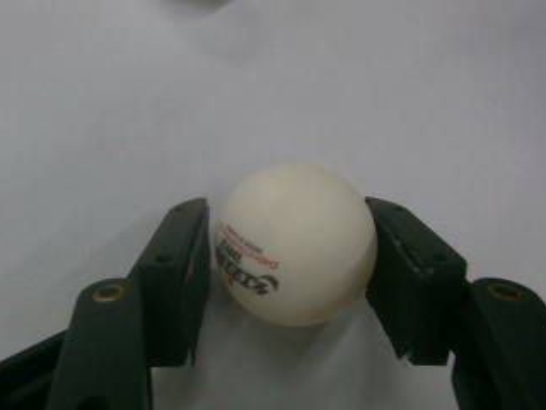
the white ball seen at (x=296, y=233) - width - 3 centimeters
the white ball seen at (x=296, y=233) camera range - 7 centimeters
